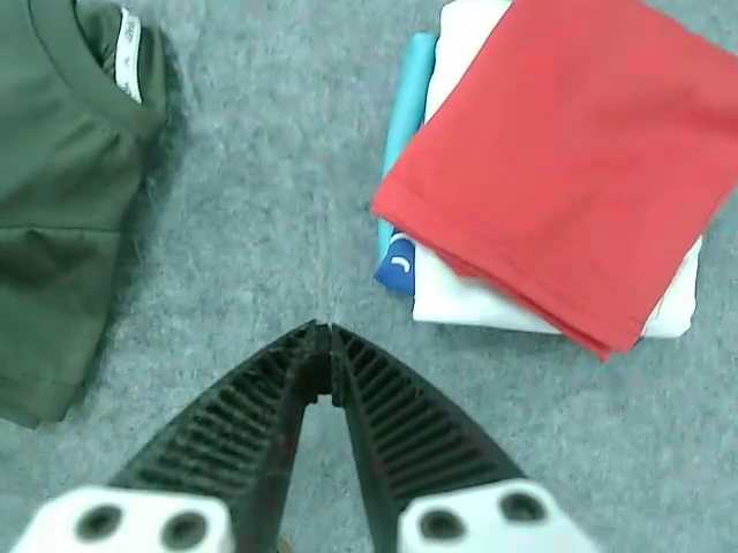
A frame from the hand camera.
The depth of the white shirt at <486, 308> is 27.7 cm.
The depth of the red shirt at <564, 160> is 26.5 cm.
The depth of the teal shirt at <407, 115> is 30.3 cm.
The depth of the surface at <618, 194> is 26.2 cm.
